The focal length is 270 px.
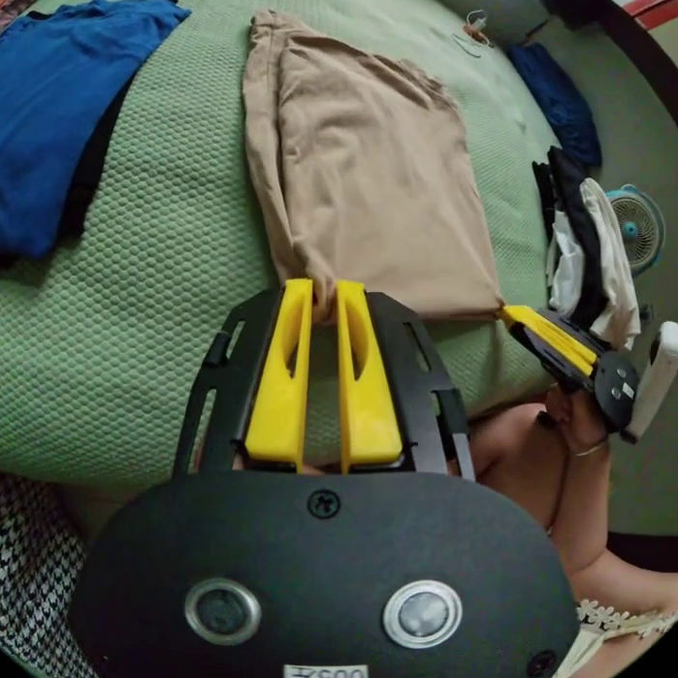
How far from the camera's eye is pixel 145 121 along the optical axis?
15.9 cm

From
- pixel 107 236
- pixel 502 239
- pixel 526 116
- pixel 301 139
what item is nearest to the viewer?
pixel 107 236

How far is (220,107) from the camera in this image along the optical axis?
0.193 m

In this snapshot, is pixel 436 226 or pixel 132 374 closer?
pixel 132 374

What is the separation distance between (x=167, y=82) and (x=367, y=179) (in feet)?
0.813

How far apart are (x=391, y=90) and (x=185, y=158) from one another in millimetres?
315

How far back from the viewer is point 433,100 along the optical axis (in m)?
0.321

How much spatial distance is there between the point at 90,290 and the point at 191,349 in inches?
4.01

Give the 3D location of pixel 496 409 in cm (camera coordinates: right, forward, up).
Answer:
(27.3, 42.8, -13.0)

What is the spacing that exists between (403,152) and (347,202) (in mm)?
120

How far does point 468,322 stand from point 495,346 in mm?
73

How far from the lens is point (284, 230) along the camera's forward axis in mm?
218

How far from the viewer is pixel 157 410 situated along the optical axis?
19.5cm

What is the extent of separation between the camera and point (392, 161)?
0.276 metres

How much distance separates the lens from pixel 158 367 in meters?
0.195

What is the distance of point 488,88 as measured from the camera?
51.3 cm

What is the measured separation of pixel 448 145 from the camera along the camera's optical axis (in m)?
0.331

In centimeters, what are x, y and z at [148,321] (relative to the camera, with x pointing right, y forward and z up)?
(-15.5, 18.9, 1.0)

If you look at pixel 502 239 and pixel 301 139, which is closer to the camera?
pixel 301 139

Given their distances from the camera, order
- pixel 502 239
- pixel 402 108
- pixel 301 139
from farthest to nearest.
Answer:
pixel 502 239, pixel 402 108, pixel 301 139

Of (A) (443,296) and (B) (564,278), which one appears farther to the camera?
(B) (564,278)

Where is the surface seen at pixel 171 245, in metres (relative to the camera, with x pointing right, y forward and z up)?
(-0.141, 0.191, 0.074)

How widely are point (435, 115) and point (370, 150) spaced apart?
0.190 meters
